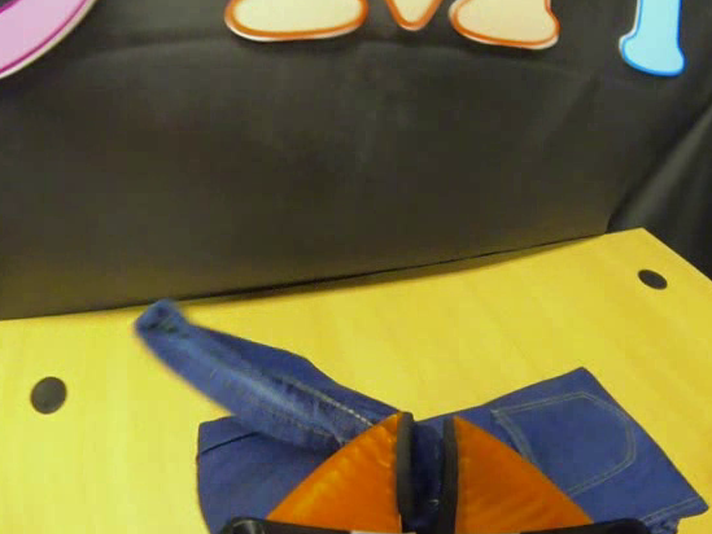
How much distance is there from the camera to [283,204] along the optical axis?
1.353 ft

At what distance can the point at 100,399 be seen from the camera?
14.59 inches

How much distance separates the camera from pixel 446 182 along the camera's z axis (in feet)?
1.465

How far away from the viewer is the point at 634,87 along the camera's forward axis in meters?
0.422

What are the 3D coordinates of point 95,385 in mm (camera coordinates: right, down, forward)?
(-301, 149, 385)

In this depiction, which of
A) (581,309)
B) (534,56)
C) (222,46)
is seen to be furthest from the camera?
(581,309)

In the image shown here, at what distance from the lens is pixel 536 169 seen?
472 mm

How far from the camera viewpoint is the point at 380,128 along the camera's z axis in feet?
1.230

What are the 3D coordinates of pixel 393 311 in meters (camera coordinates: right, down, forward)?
(0.044, 0.061, 0.495)

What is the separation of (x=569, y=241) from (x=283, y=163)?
19.28 inches

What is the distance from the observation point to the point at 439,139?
0.404 metres

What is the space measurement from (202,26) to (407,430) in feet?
1.103

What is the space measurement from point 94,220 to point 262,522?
0.400 meters

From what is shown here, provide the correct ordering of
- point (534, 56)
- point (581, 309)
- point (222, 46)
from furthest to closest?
point (581, 309) → point (534, 56) → point (222, 46)

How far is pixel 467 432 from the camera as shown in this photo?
127 mm

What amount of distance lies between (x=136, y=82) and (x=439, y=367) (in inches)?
16.72

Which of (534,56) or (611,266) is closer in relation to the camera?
(534,56)

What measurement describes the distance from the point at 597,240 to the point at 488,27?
1.562 feet

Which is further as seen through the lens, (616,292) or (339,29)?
(616,292)

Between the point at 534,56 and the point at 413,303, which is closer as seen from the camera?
the point at 534,56

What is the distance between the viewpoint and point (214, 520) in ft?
0.867

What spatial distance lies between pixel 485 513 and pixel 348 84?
35.7 centimetres

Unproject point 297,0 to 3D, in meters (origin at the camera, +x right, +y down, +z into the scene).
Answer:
(-0.059, -0.237, 0.266)
